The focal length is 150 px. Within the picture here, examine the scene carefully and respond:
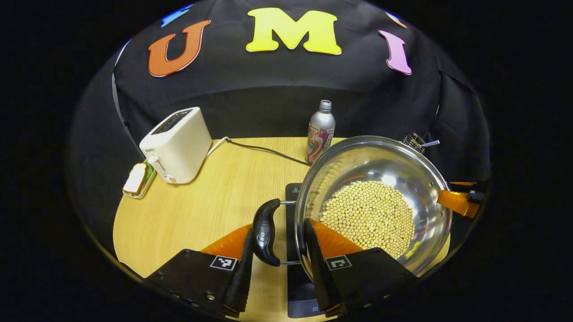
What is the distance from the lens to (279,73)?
410 mm

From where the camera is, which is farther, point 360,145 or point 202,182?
point 202,182

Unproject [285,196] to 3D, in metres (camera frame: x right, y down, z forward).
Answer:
(-0.001, 0.077, 0.289)

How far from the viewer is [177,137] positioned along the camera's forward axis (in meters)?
0.256

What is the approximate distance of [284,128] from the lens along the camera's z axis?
22.53 inches

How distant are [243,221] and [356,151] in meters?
0.254

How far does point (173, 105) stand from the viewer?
1.346 feet

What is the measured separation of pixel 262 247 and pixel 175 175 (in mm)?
320

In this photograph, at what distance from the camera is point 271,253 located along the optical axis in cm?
10.6

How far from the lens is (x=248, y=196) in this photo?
306 mm

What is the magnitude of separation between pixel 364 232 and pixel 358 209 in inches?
1.71

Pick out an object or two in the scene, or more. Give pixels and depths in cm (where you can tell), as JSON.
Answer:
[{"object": "black induction cooktop", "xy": [292, 194], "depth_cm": 28.9}, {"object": "steel pot", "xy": [394, 161], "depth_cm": 20.8}, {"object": "sandwich dish", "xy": [136, 178]}, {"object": "metal bottle", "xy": [320, 129], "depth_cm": 29.8}, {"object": "wooden table", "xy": [201, 205], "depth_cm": 27.9}, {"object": "white toaster", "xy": [177, 139], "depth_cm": 25.4}]

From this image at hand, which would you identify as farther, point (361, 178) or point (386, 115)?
point (386, 115)

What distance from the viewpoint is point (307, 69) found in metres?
0.403

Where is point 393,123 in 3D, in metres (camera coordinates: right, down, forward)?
(0.507, -0.219, 0.514)

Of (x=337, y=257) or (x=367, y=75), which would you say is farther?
(x=367, y=75)

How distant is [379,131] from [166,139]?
79.8 centimetres

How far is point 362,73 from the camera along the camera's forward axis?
1.295 ft
